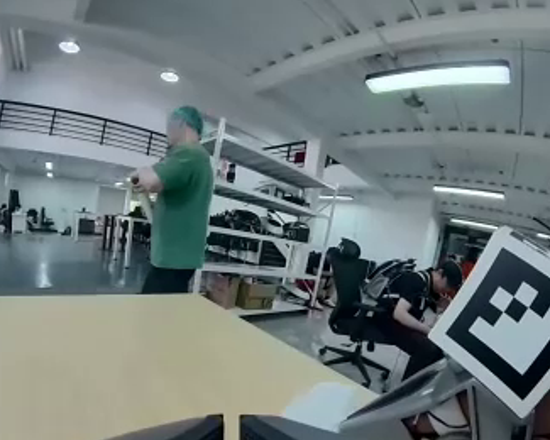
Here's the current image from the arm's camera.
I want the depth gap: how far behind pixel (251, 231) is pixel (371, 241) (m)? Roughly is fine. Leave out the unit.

3.0

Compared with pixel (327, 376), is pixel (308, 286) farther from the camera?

yep

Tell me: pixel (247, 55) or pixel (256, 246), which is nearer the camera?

pixel (247, 55)

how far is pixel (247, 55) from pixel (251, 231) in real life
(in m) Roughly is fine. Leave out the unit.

1.9

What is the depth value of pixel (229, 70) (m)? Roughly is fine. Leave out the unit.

2.8

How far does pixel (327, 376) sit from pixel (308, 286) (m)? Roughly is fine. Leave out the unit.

3.4

